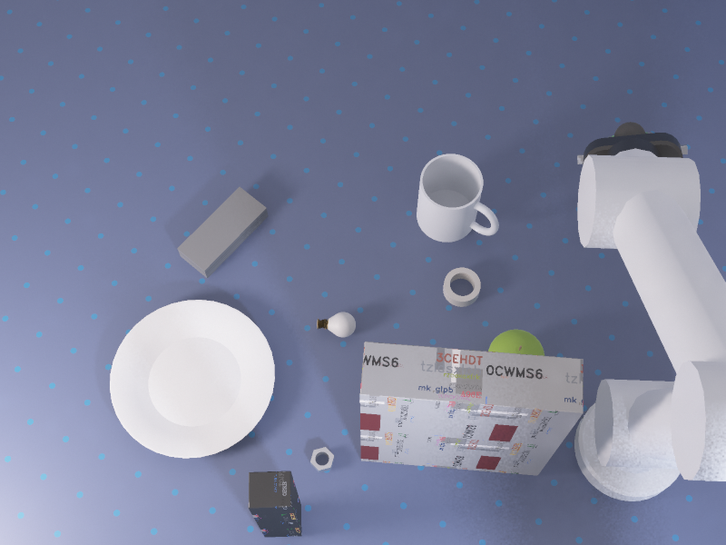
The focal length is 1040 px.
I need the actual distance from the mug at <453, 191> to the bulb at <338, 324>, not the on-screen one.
0.25 metres.
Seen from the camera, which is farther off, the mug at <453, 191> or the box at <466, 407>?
The mug.
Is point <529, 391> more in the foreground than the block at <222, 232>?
Yes.
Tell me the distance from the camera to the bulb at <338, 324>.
1.30 metres.
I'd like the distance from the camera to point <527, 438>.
1.10 metres.
